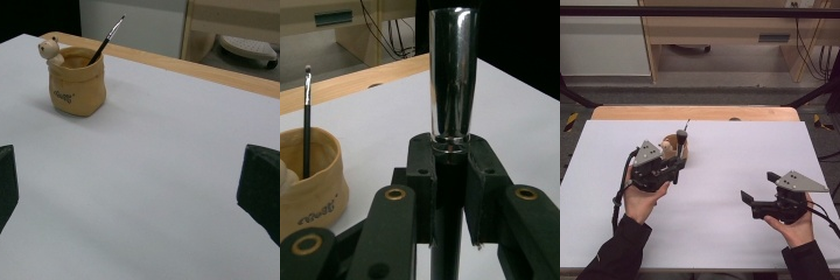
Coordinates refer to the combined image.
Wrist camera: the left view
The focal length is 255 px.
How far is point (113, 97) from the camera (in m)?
0.41
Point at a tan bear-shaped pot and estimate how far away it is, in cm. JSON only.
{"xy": [76, 80], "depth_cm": 33.2}
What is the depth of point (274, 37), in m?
1.22
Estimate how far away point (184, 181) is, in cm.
27.4
